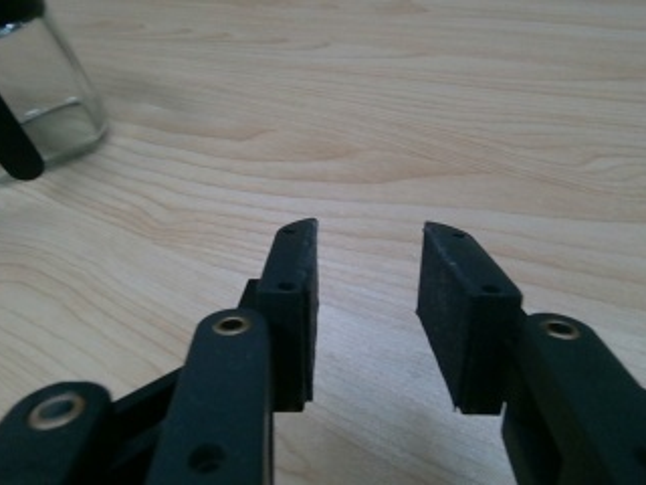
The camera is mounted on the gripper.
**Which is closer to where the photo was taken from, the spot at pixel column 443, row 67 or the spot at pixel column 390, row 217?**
spot at pixel column 390, row 217

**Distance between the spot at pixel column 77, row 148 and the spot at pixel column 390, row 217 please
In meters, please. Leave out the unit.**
0.176

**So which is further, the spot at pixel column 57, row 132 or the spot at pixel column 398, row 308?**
spot at pixel column 57, row 132

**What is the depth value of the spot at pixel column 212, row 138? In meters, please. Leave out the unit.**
0.232

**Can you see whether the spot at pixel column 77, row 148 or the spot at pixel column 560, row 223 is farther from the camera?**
spot at pixel column 77, row 148

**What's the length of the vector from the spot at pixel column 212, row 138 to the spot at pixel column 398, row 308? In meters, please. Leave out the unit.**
0.141

